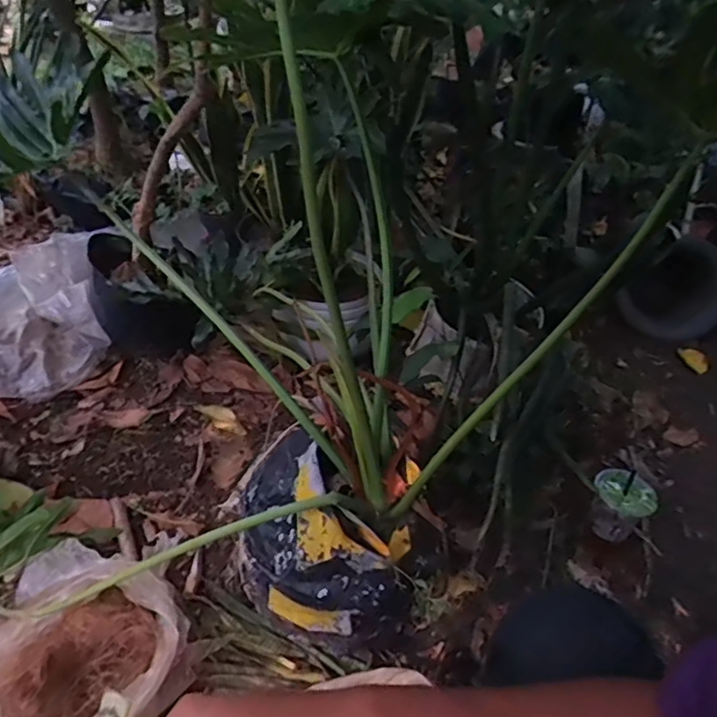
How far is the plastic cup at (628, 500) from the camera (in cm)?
88.0
